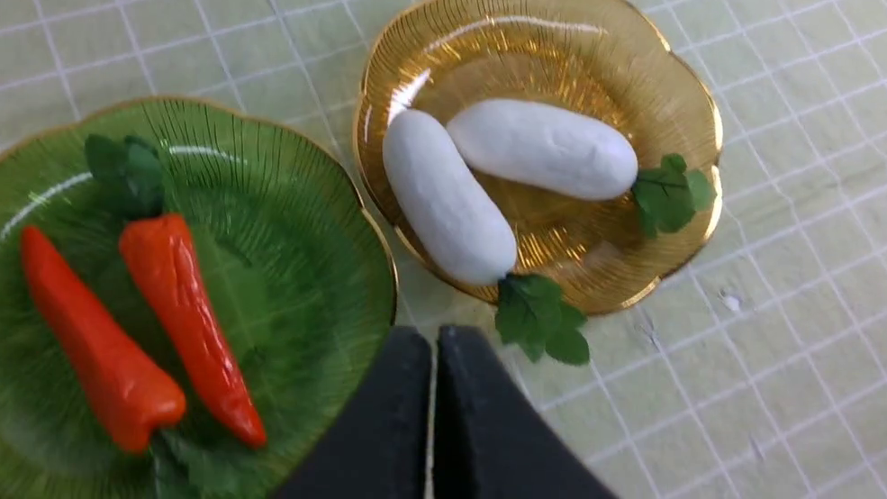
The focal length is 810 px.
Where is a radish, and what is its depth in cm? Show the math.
Pixel: (526, 141)
Opposite edges: (450, 120), (637, 171)
Span in pixels = √((637 − 450)² + (171 − 120)²) = 194 px
True span ≈ 12.5 cm
Depth = focal length × true span ÷ span in pixels = 810 × 12.5 ÷ 194 = 52.2 cm
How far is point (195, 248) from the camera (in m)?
0.493
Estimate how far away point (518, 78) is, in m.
0.581
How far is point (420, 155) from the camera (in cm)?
48.9
